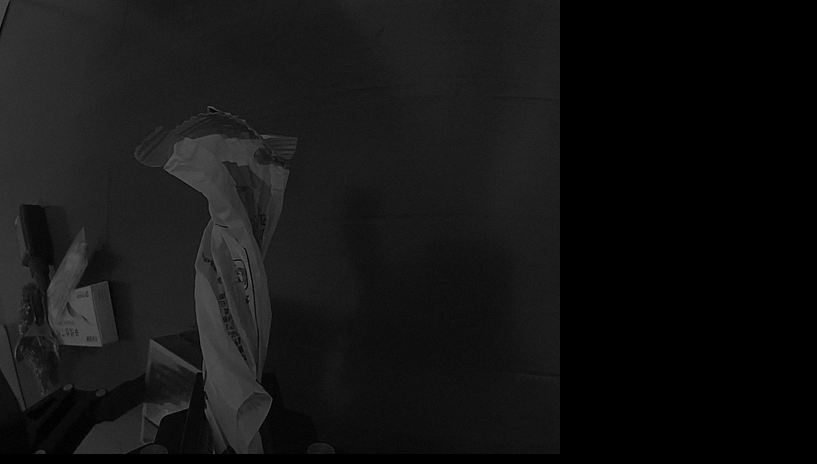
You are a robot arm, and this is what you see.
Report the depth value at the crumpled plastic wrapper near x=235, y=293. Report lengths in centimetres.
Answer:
It's about 8.9 centimetres away.
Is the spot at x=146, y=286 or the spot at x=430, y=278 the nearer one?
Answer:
The spot at x=430, y=278 is closer.
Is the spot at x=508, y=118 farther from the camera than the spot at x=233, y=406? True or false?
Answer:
True.
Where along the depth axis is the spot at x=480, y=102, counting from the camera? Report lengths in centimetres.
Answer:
14.9 centimetres.
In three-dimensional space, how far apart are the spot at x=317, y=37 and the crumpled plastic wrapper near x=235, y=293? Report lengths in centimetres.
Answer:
It comes to 17.7 centimetres.
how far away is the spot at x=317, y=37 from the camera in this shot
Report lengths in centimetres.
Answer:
It's roughly 19.6 centimetres from the lens.
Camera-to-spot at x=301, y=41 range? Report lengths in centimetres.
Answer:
The camera is 20.2 centimetres from the spot at x=301, y=41.
